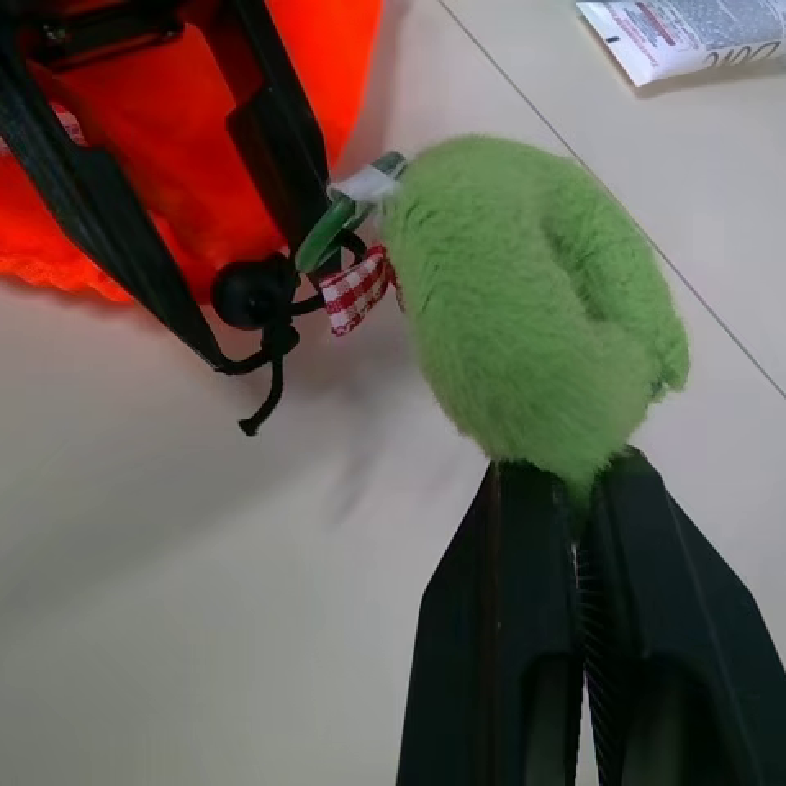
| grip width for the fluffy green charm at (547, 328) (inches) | 1.9 |
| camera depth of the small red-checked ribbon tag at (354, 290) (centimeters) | 13.7 |
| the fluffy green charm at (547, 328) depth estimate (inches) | 3.1 |
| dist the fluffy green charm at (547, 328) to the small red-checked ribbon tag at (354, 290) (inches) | 2.7 |
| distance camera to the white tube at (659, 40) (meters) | 0.345 |
